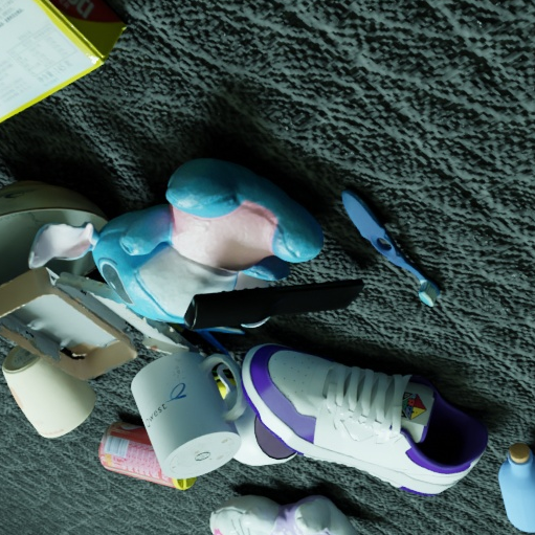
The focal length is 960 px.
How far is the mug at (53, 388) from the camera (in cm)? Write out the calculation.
Edge pixels: (1, 363), (91, 412)
Real span: about 12.5 cm
Span in pixels = sqrt((91 - 1)^2 + (412 - 363)^2) = 102 px
Distance from the camera = focal length * real span / span in pixels = 960 * 12.5 / 102 = 117.6 cm
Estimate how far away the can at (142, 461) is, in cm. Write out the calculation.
Edge pixels: (98, 451), (195, 479)
Real span: about 13.2 cm
Span in pixels = sqrt((195 - 98)^2 + (479 - 451)^2) = 101 px
Distance from the camera = focal length * real span / span in pixels = 960 * 13.2 / 101 = 125.5 cm
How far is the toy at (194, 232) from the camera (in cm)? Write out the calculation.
Edge pixels: (29, 266), (322, 232)
Real span: about 23.3 cm
Span in pixels = sqrt((322 - 29)^2 + (266 - 232)^2) = 295 px
Distance from the camera = focal length * real span / span in pixels = 960 * 23.3 / 295 = 75.8 cm
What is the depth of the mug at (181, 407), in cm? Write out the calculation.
Edge pixels: (187, 351), (187, 478)
Real span: about 12.6 cm
Span in pixels = 478 - 351 = 127 px
Distance from the camera = focal length * real span / span in pixels = 960 * 12.6 / 127 = 95.2 cm
